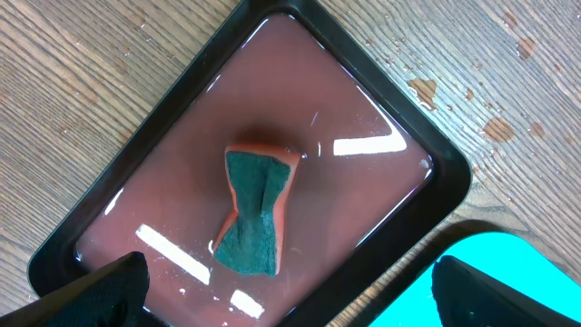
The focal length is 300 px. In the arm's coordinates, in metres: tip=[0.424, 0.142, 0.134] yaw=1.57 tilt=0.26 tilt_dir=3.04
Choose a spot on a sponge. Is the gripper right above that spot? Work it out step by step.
Sponge: pixel (256, 211)
Spot straight below the gripper: (285, 183)
Error right in the image ≈ -0.021 m
Error up in the image ≈ -0.021 m
Image right, in the arm's axes = (cos(yaw), sin(yaw)) = (cos(1.57), sin(1.57)) = (0.001, 1.000)
Image up, in the arm's axes = (-sin(yaw), cos(yaw)) = (-1.000, 0.001)
Move = error right × image right + error up × image up = -0.021 × (0.001, 1.000) + (-0.021) × (-1.000, 0.001) = (0.021, -0.021) m
Target = tip + move = (0.424, 0.142) + (0.021, -0.021) = (0.445, 0.121) m
Length of the move = √(0.021² + (-0.021)²) = 0.030 m
Lined up (within 0.02 m)? 0.030 ≥ 0.02, so no
